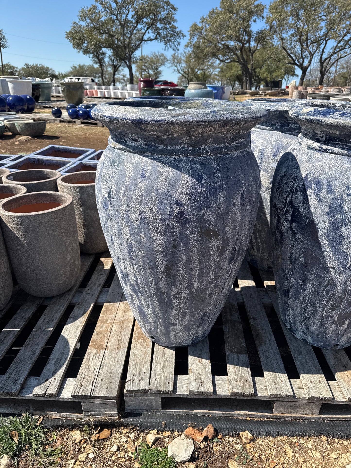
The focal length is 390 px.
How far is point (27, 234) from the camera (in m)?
1.684
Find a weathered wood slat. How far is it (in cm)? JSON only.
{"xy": [72, 332], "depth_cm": 163.1}
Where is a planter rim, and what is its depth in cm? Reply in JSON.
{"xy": [177, 114], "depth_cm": 114.8}
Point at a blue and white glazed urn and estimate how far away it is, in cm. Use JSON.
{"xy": [178, 208], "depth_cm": 121.3}
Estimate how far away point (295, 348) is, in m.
1.588
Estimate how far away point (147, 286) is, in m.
1.388
